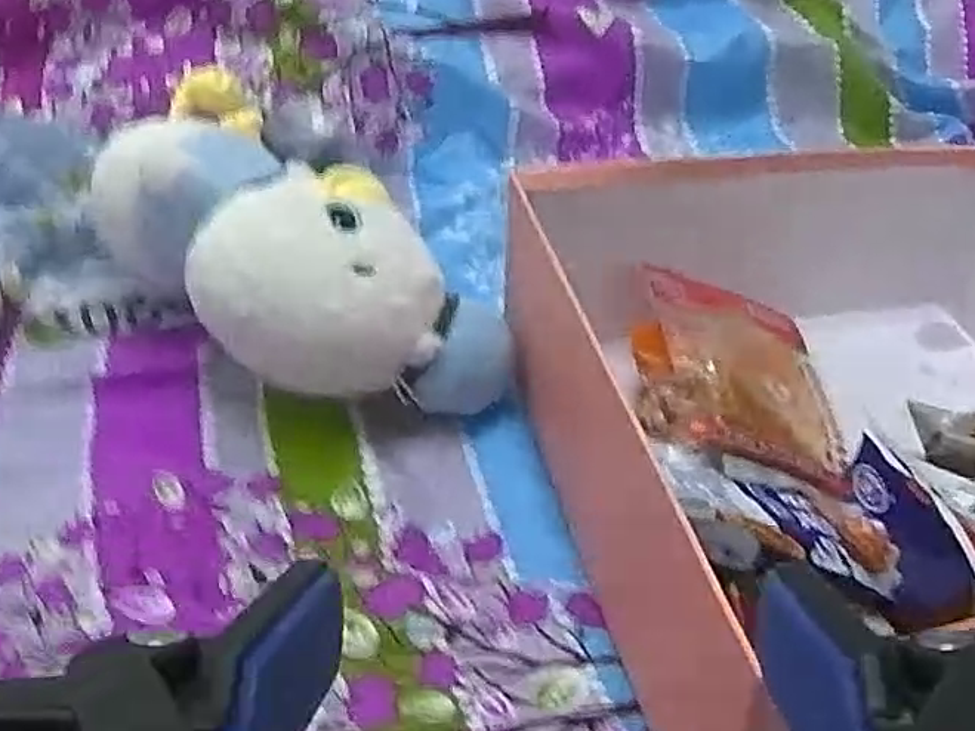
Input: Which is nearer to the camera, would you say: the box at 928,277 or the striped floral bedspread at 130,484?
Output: The striped floral bedspread
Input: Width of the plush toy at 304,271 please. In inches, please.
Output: Approx. 4.6 in
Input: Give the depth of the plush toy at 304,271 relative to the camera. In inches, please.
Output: Approx. 20.6 in
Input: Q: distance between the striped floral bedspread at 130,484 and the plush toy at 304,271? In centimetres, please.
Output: Approx. 14.3 cm
